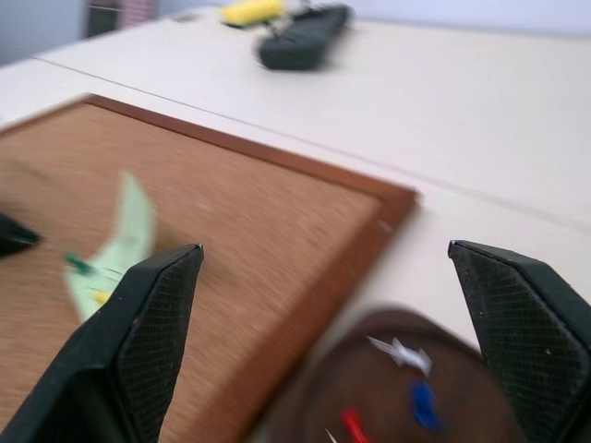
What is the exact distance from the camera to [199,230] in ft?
0.71

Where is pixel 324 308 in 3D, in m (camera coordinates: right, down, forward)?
(0.015, 0.039, 0.165)

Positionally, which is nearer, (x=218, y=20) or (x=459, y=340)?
(x=459, y=340)

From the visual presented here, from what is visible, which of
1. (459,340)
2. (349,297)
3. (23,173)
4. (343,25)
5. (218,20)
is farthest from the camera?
(218,20)

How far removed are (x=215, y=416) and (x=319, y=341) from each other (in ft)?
0.17

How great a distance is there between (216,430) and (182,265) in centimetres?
7.7

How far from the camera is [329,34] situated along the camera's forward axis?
1.470ft

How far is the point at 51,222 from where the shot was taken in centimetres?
23.5

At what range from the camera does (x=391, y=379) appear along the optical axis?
141mm

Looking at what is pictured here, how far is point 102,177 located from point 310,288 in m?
0.19

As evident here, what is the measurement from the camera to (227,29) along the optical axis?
634 millimetres

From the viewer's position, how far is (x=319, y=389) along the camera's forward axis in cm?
14.1

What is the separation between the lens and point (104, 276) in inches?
7.61

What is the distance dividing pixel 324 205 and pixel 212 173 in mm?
90

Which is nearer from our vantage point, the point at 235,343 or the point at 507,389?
the point at 507,389

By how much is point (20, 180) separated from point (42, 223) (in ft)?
0.24

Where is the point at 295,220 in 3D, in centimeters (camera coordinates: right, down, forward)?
(0.3, -0.1, 21.8)

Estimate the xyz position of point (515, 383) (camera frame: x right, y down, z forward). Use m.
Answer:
(0.046, 0.033, 0.074)

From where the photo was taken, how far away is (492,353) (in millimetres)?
83

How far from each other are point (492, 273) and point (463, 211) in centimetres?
15.7

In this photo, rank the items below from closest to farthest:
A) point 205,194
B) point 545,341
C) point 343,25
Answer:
point 545,341 → point 205,194 → point 343,25

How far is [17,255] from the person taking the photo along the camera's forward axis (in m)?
0.21
